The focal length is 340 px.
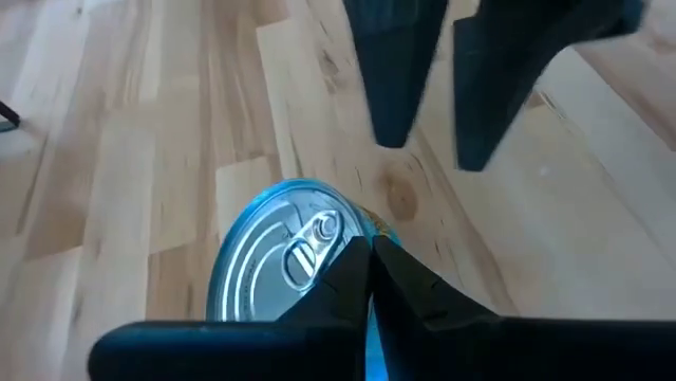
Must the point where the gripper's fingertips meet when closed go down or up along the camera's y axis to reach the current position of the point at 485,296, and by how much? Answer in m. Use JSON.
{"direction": "down", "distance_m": 0.031}

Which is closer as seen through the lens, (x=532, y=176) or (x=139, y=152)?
(x=532, y=176)

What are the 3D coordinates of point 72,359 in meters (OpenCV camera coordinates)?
(-0.139, 0.086, 0.176)

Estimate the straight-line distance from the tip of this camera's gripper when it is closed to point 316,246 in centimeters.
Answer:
2.5

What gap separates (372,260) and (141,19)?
0.371 meters

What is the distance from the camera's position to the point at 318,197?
131 mm

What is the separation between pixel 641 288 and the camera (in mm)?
160

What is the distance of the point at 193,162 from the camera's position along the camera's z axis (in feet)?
0.765

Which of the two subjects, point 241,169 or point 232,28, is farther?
point 232,28

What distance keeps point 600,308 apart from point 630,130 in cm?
11.4

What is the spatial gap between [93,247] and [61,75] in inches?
7.66

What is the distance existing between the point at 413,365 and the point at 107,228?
0.726 feet

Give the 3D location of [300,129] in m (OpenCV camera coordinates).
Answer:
(-0.027, -0.044, 0.236)

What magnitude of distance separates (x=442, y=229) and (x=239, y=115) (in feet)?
0.534

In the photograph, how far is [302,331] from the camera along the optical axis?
0.035 m

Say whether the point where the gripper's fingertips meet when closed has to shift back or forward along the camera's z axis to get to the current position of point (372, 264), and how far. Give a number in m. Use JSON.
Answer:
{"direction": "back", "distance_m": 0.022}

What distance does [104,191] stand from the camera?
0.230m

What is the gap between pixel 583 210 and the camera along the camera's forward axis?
182 mm

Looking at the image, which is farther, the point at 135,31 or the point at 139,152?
the point at 135,31

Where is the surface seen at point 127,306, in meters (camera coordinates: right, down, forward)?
(-0.117, 0.062, 0.187)

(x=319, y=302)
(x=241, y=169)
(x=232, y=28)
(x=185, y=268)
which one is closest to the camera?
(x=319, y=302)

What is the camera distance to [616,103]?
8.42 inches

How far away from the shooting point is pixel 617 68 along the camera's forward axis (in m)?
0.228

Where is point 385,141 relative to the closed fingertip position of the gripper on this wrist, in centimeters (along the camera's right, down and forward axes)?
(0.4, -3.6, 0.2)

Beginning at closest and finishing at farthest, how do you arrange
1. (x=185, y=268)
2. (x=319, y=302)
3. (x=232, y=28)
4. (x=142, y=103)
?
(x=319, y=302) → (x=185, y=268) → (x=142, y=103) → (x=232, y=28)

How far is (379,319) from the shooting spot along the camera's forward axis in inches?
3.47

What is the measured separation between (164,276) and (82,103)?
0.188m
